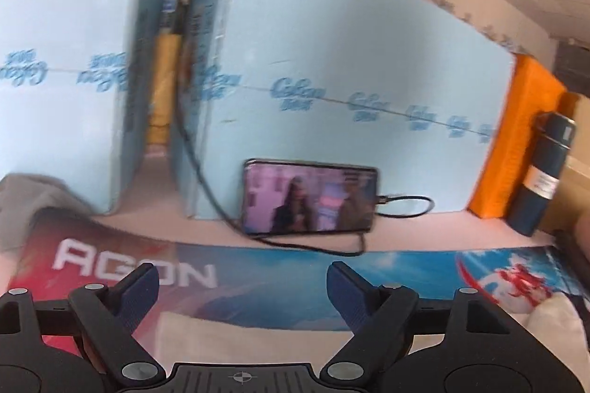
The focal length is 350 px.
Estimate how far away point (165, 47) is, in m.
0.460
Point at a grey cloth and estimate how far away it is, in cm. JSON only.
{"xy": [22, 207], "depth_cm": 25.9}
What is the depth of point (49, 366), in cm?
5.5
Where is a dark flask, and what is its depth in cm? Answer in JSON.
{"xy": [543, 175], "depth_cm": 44.5}
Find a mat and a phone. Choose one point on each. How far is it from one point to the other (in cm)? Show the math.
Mat: pixel (266, 278), depth: about 28.5 cm
Phone: pixel (309, 198), depth: about 35.9 cm
Difference across the image: about 8.0 cm
Depth difference = 35.9 - 28.5 = 7.4 cm
Total distance = sqrt(difference across the image^2 + depth difference^2) = sqrt(8.0^2 + 7.4^2) = 10.9 cm
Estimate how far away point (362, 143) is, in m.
0.376
